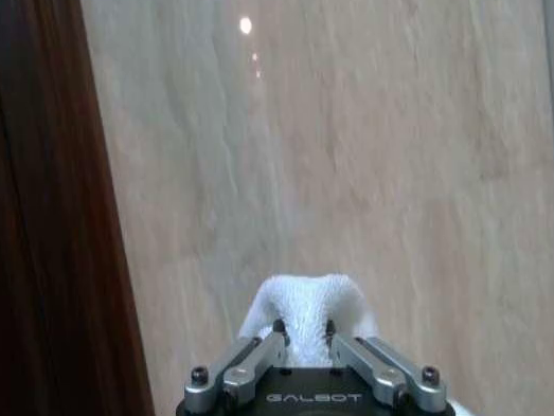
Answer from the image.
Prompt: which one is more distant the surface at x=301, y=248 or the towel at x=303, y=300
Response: the surface at x=301, y=248

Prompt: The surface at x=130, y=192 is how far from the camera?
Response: 16.8 in

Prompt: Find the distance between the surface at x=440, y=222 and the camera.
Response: 15.9 in

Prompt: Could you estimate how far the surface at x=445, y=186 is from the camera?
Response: 15.8 in

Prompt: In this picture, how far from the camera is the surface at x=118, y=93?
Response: 16.6 in

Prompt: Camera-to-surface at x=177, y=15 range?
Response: 16.2 in

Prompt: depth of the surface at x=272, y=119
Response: 16.1 in

